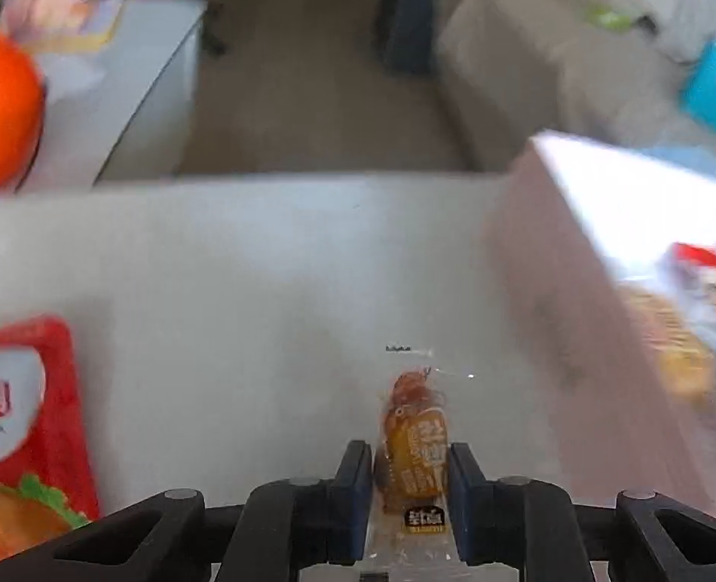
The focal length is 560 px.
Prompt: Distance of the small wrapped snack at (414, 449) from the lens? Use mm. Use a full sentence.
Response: The small wrapped snack at (414, 449) appears at a camera distance of 139 millimeters.

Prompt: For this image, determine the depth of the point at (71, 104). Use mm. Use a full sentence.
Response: The z-distance from the camera to the point at (71, 104) is 568 millimeters.

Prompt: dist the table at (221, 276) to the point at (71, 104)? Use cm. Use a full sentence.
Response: Measured in 3D, the distance from the table at (221, 276) to the point at (71, 104) is 47.5 centimeters.

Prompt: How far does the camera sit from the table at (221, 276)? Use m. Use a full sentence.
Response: The table at (221, 276) is at a depth of 0.241 meters.

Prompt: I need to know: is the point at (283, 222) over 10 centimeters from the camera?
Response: yep

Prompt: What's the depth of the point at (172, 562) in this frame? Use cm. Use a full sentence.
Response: The point at (172, 562) appears at a camera distance of 7.5 centimeters.

